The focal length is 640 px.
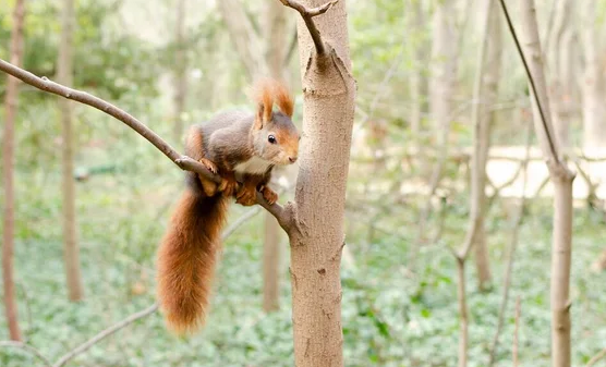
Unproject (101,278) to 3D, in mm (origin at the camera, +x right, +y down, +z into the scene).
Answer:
(-2051, 967, 6573)

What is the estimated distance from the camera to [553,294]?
1853mm

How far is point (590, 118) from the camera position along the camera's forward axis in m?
17.1

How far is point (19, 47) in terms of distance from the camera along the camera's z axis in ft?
13.9

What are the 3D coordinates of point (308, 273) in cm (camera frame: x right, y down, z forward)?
(1, 18, 129)

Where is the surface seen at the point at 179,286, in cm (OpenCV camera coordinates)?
(-31, 26, 164)

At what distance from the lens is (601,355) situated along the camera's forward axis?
6.36ft

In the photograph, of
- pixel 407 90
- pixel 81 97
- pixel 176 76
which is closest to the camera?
pixel 81 97

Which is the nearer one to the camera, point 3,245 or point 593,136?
point 3,245

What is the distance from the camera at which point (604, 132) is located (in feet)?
56.6

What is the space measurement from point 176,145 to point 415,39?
120 inches

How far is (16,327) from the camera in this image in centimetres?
440

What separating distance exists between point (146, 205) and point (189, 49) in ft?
8.74

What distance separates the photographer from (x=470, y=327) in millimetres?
4766

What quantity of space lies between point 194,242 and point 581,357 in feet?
10.4

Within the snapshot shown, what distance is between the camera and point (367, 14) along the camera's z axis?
7.08m

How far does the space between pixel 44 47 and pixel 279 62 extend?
127 inches

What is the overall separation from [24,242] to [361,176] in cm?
451

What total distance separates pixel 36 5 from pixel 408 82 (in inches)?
327

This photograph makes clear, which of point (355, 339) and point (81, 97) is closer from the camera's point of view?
point (81, 97)

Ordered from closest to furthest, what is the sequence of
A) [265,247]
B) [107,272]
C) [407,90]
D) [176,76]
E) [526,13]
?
[526,13], [265,247], [107,272], [176,76], [407,90]

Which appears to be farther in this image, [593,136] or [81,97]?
[593,136]

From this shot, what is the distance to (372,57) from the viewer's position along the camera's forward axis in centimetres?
643
